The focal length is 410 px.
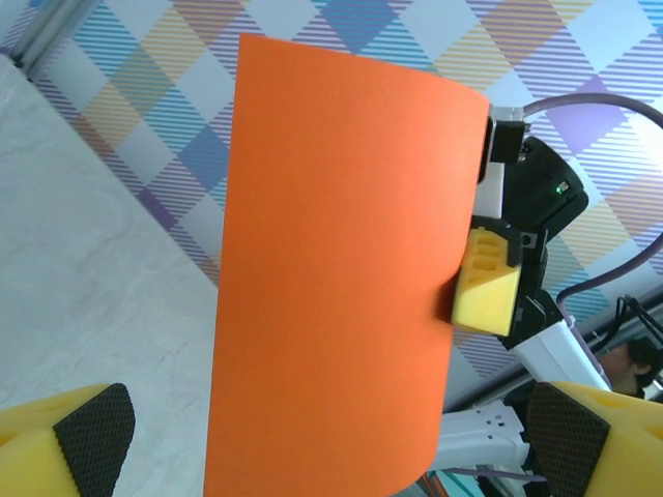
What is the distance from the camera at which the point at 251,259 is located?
13.9cm

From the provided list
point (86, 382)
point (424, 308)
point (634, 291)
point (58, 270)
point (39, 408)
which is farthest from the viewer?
point (634, 291)

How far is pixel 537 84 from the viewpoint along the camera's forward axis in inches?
24.80

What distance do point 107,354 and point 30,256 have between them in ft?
0.47

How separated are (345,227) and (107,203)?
23.92 inches

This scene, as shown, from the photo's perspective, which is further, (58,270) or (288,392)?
(58,270)

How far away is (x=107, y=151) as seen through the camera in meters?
0.77

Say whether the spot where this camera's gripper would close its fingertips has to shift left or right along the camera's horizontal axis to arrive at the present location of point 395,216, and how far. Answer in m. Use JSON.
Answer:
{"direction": "right", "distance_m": 0.024}

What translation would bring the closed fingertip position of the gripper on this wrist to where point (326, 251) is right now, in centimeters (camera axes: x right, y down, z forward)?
(0.0, -3.5, 4.7)

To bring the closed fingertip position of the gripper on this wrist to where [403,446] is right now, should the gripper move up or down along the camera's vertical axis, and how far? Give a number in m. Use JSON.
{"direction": "down", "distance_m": 0.053}

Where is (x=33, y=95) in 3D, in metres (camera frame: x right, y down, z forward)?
(-0.471, -0.249, 0.650)

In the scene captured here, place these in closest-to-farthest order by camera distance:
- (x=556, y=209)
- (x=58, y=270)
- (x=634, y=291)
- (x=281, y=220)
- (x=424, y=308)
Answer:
(x=281, y=220) < (x=424, y=308) < (x=556, y=209) < (x=58, y=270) < (x=634, y=291)

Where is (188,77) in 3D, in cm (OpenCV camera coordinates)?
(-24.0, -30.2, 70.7)

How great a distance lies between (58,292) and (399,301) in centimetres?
46.1

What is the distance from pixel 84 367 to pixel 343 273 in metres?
0.41

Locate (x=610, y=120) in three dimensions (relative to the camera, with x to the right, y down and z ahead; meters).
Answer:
(0.436, -0.198, 0.615)

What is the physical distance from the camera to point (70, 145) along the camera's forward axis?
64.6cm

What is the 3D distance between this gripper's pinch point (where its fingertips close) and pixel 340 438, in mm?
80

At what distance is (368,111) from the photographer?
128mm

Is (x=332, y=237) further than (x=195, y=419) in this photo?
No

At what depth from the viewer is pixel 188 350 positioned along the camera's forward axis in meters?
0.58

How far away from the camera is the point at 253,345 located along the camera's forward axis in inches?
5.78

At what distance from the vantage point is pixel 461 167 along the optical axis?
6.16 inches

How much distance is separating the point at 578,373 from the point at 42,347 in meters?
0.55

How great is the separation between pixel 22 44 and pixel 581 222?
39.11 inches

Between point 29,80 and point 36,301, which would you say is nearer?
point 36,301

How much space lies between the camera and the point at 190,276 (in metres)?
0.68
